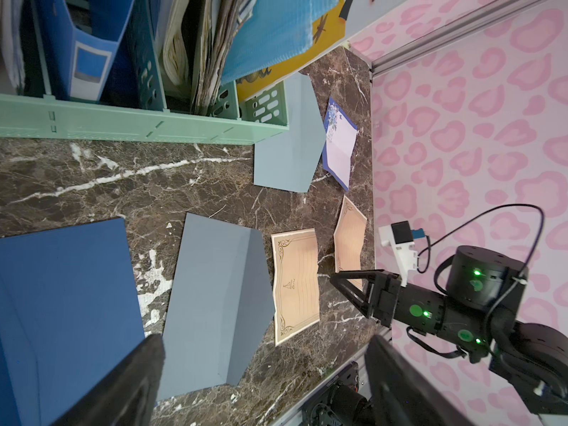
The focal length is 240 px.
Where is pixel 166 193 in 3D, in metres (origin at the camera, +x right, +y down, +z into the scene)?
(-0.150, -0.023, 0.291)

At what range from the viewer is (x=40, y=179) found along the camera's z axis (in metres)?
0.209

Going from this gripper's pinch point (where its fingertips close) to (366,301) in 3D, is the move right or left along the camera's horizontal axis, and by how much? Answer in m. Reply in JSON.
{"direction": "right", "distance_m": 0.135}

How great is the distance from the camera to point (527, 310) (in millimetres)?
571

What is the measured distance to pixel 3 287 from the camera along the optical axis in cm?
19.0

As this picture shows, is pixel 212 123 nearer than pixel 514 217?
Yes

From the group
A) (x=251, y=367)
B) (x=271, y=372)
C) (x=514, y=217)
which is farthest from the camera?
(x=514, y=217)

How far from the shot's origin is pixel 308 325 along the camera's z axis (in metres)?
0.485

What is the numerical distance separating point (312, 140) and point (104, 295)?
1.321 feet

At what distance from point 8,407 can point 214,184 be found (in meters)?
0.289

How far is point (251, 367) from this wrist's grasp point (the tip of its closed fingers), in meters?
0.349

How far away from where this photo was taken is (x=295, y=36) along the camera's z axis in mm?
130

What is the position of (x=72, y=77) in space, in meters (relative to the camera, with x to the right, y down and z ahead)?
(-0.135, -0.081, 0.141)

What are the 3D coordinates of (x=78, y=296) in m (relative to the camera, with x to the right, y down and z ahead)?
(-0.211, 0.081, 0.227)

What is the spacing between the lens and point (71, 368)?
0.223m

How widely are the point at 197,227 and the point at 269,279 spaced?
0.161 m

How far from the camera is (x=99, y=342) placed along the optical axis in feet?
0.787

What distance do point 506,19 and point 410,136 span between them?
271 millimetres

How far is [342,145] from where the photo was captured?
573mm

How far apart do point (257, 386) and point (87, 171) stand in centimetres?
38.6

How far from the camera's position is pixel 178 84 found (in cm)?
26.6

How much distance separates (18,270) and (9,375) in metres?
0.087

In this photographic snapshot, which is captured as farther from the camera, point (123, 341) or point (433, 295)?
point (433, 295)

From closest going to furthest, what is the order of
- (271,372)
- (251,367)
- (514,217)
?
(251,367), (271,372), (514,217)

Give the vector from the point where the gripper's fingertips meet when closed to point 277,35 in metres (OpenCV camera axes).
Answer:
(0.003, -0.148, 0.046)

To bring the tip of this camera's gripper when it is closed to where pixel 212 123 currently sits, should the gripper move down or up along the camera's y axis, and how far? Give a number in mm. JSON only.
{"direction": "up", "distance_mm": 139}

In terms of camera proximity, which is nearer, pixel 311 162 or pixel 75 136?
pixel 75 136
